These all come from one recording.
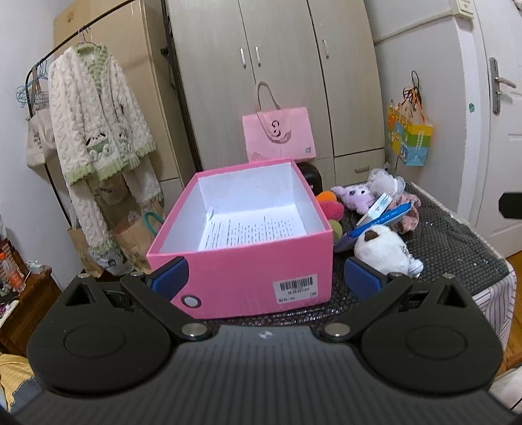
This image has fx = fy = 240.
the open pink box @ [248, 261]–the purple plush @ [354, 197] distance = 297 millimetres
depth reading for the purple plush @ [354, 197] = 461 millimetres
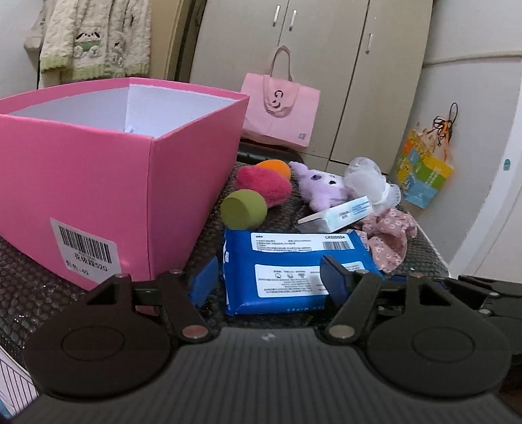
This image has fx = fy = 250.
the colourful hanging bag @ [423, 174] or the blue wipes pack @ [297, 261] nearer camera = the blue wipes pack
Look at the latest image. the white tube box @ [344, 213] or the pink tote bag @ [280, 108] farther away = the pink tote bag
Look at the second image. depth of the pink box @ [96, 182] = 88 millimetres
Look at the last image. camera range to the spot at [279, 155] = 930 millimetres
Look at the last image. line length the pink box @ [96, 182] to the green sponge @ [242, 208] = 141 millimetres
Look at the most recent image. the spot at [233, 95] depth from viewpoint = 320 millimetres
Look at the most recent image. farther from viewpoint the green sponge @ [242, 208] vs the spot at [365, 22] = the spot at [365, 22]
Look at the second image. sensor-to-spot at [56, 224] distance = 103 millimetres
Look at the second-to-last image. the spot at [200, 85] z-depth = 1056 millimetres
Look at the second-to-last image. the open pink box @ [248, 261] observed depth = 250 millimetres
